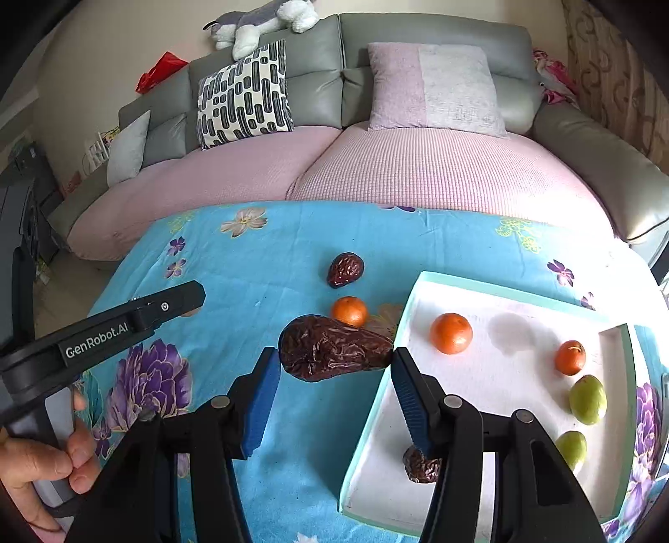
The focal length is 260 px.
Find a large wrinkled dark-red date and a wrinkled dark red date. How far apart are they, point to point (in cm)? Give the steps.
Large wrinkled dark-red date: at (319, 347), depth ≈ 11.4 cm
Wrinkled dark red date: at (347, 266), depth ≈ 27.6 cm
Difference in the image plane ≈ 5.4 cm
Depth difference = 27.6 − 11.4 = 16.2 cm
Straight-line distance = √(difference in the image plane² + depth difference²) = √(5.4² + 16.2²) = 17.1 cm
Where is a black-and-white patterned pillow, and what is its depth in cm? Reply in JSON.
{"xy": [242, 100], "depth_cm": 65.9}
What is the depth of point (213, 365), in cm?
24.7
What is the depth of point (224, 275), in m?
0.331
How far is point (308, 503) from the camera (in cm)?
15.2
